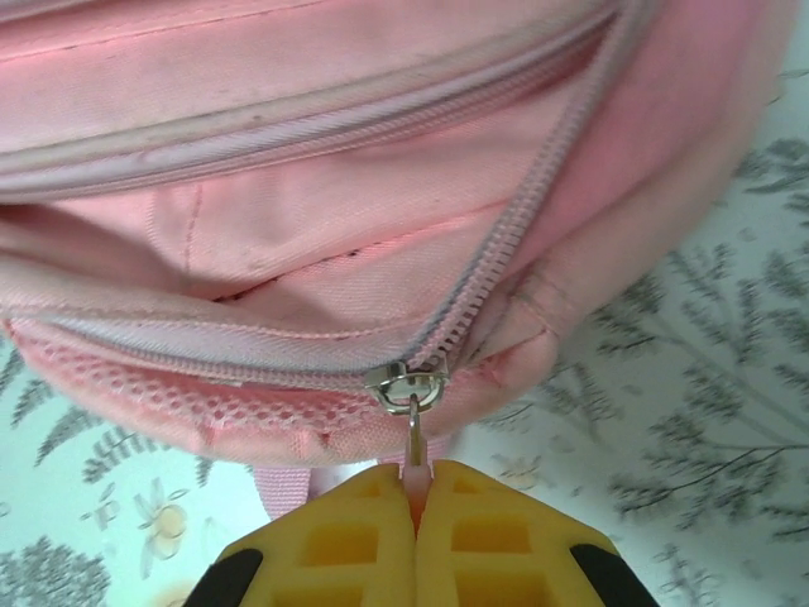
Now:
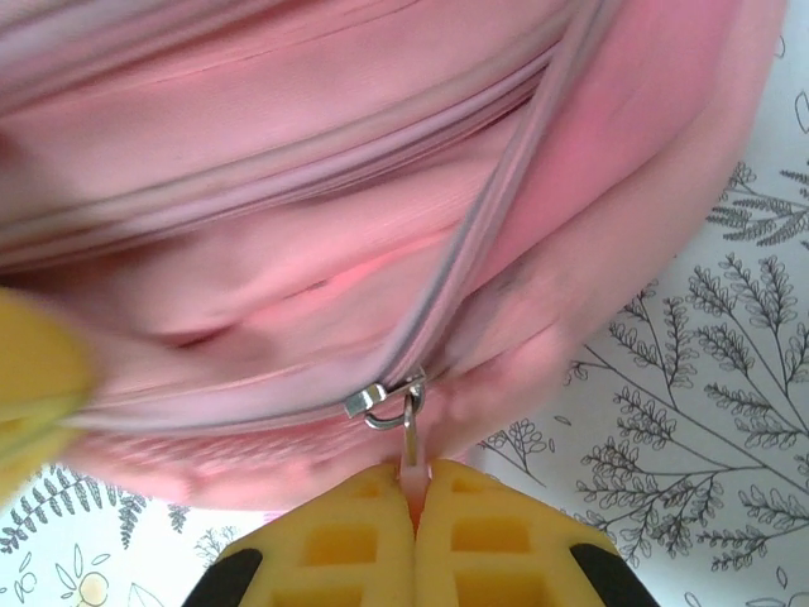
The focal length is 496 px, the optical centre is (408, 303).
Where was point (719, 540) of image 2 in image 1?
[781, 513]
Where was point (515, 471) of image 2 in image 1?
[580, 435]
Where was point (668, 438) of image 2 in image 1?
[736, 413]
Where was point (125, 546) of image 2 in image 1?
[202, 484]
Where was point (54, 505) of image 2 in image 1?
[136, 441]
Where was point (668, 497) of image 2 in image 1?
[732, 469]
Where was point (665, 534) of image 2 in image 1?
[728, 503]
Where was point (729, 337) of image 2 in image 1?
[802, 321]
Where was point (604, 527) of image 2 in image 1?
[667, 494]
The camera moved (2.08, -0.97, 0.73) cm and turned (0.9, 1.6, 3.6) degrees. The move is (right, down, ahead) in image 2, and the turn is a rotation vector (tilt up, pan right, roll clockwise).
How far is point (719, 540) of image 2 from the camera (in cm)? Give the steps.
In image 1: (781, 513)
Lens distortion: small
With the camera's turn undone = (781, 513) rotated by (-0.9, -1.6, -3.6) degrees = (774, 495)
Shift in x = 774 − 719 = 55 px
Pixels from centre = 774 − 408 = 366 px
Depth = (focal length × move right − pixels from centre × move ahead) / shift = (496 × 2.08 − 366 × 0.73) / 55 = (1031.68 − 267.18) / 55 = 764.5 / 55 = 13.9 cm
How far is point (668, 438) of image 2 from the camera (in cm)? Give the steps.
In image 1: (736, 413)
Lens distortion: small
With the camera's turn undone = (736, 413) rotated by (-0.9, -1.6, -3.6) degrees = (724, 399)
Shift in x = 724 − 668 = 56 px
Pixels from centre = 724 − 408 = 316 px
Depth = (focal length × move right − pixels from centre × move ahead) / shift = (496 × 2.08 − 316 × 0.73) / 56 = (1031.68 − 230.68) / 56 = 801 / 56 = 14.3 cm
